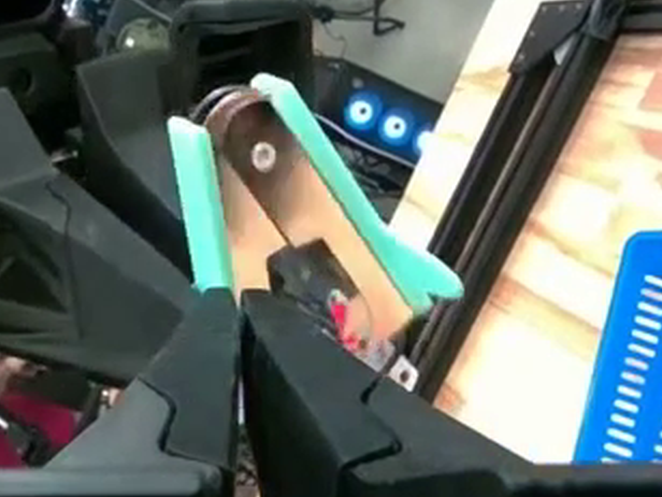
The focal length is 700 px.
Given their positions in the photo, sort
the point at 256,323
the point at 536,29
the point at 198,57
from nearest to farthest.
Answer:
the point at 256,323 → the point at 198,57 → the point at 536,29

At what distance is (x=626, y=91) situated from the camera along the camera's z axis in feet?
1.671

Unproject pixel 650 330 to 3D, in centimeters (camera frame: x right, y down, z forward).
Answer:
(15.3, 3.9, 38.4)

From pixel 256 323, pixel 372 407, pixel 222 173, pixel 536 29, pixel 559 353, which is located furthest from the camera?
pixel 536 29

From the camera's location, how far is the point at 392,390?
77mm

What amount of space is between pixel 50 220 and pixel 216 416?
7.0 centimetres

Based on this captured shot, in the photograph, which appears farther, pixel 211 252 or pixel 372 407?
pixel 211 252

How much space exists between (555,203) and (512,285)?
0.213 feet

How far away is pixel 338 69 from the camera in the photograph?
6.984 ft

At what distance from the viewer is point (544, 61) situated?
57.2 cm

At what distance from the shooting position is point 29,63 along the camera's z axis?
15.3cm

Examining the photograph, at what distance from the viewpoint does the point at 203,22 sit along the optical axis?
17.0 cm

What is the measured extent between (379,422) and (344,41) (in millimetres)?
3527

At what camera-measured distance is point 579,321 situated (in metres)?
0.478

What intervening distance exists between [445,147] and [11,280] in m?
0.577

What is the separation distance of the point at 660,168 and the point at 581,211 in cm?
5.8

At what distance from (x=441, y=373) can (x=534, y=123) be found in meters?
0.201

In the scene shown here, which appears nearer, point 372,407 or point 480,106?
point 372,407

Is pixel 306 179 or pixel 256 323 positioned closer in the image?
pixel 256 323

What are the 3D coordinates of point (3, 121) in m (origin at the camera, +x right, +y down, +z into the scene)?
(-0.066, -0.025, 0.131)

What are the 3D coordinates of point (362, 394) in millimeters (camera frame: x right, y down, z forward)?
(3, 15, 75)

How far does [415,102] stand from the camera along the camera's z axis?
2218mm

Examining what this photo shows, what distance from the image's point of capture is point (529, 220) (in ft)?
1.809
